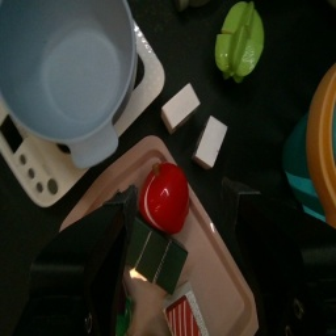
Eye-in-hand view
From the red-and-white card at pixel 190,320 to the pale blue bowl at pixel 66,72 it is 9.0 inches.
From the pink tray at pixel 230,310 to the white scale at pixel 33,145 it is 10.5 inches.
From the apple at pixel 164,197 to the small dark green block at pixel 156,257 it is 1.9 inches.
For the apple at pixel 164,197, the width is 1.9 inches.
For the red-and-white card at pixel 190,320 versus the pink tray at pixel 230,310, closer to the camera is the red-and-white card.
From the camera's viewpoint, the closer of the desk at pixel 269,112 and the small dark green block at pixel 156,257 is the small dark green block.
